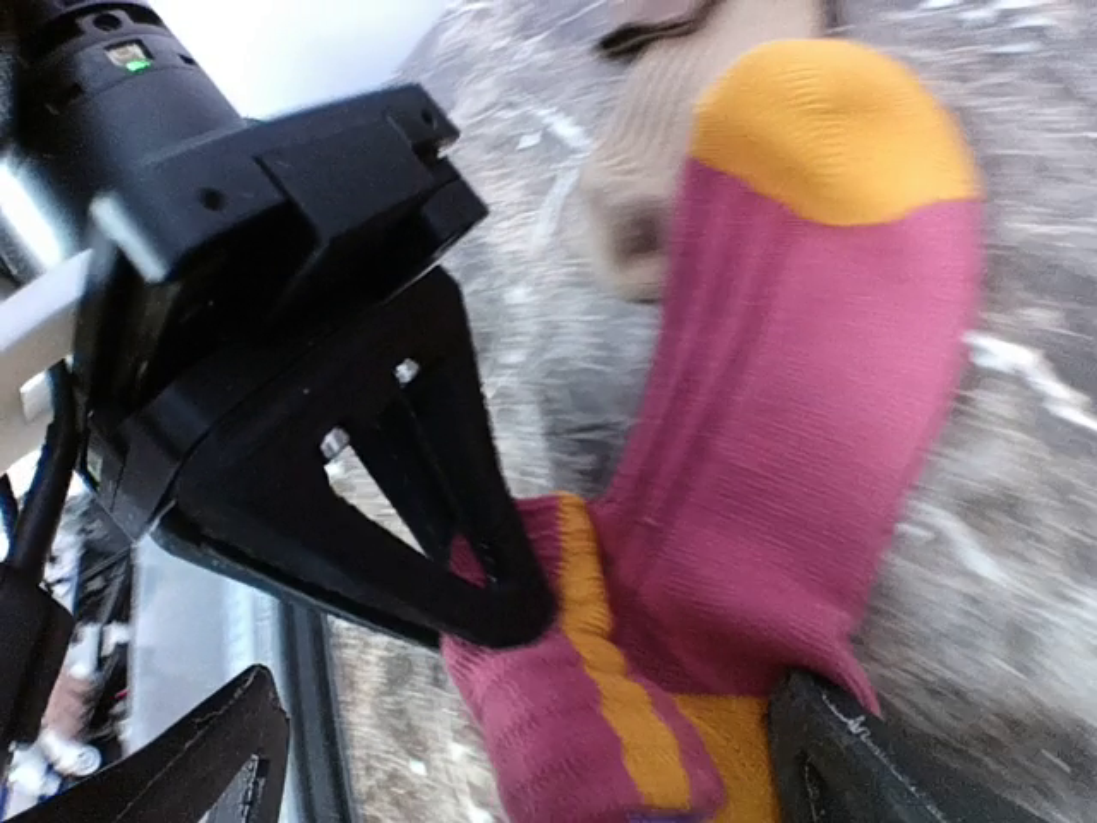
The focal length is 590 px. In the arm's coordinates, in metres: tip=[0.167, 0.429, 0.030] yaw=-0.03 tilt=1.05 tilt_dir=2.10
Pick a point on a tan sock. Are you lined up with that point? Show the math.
Tan sock: pixel (629, 172)
Going straight down, the gripper lands at: (534, 710)
Error right in the image ≈ 0.008 m
Error up in the image ≈ 0.143 m
Image right, in the arm's axes = (cos(yaw), sin(yaw)) = (cos(-0.03), sin(-0.03)) = (1.000, -0.030)
Image up, in the arm's axes = (-sin(yaw), cos(yaw)) = (0.030, 1.000)
Move = error right × image right + error up × image up = 0.008 × (1.000, -0.030) + 0.143 × (0.030, 1.000) = (0.012, 0.143) m
Target = tip + move = (0.167, 0.429) + (0.012, 0.143) = (0.179, 0.572) m
Length of the move = √(0.012² + 0.143²) = 0.144 m
Lined up (within 0.02 m)? 0.144 ≥ 0.02, so no
